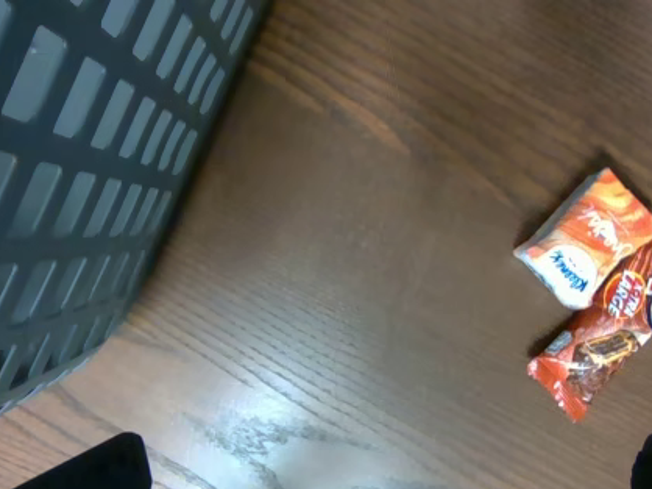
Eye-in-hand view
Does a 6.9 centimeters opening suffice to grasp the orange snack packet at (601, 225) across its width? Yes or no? yes
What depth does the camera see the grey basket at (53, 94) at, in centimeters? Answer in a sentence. The camera is separated from the grey basket at (53, 94) by 14.9 centimeters.
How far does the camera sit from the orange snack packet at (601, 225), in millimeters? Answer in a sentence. Measured from the camera, the orange snack packet at (601, 225) is 298 millimeters away.
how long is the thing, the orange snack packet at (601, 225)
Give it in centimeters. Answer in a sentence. Along its longest axis, the orange snack packet at (601, 225) measures 7.2 centimeters.
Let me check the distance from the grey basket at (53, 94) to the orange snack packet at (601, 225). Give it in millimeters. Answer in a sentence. The distance separating the grey basket at (53, 94) and the orange snack packet at (601, 225) is roughly 271 millimeters.
